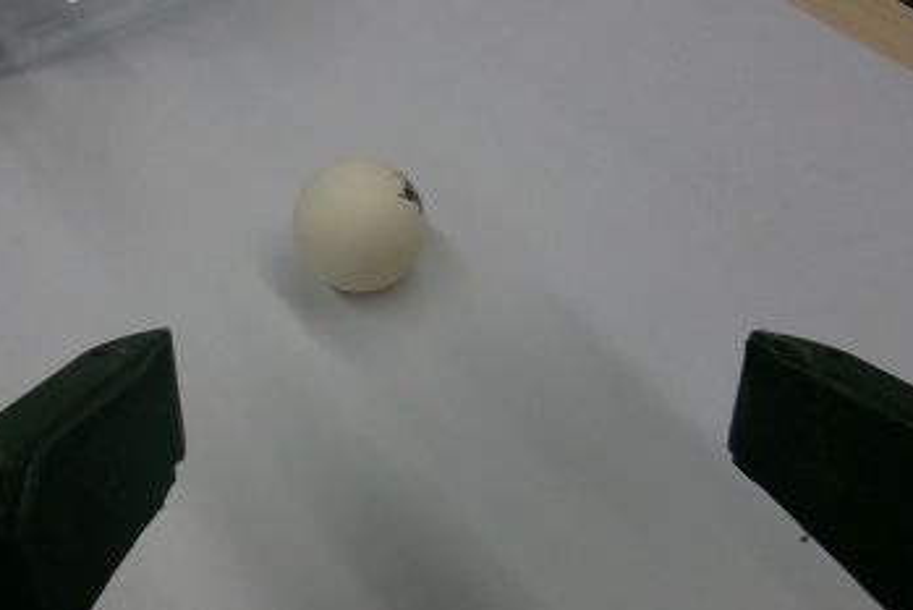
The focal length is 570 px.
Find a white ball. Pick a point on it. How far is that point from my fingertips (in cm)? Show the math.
Where the fingertips would meet: at (452, 346), depth: about 11.2 cm
White ball: at (359, 223), depth: about 15.5 cm
Ahead = object depth - fingertip depth = 15.5 - 11.2 = 4.3 cm
Right of the fingertips: about -2.2 cm
Down from the fingertips: about -3.1 cm
Total distance = sqrt(ahead^2 + right^2 + down^2) = sqrt(4.3^2 + (-2.2)^2 + (-3.1)^2) = 5.7 cm
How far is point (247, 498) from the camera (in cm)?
15.0
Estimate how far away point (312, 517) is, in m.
0.149
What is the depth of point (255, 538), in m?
0.146
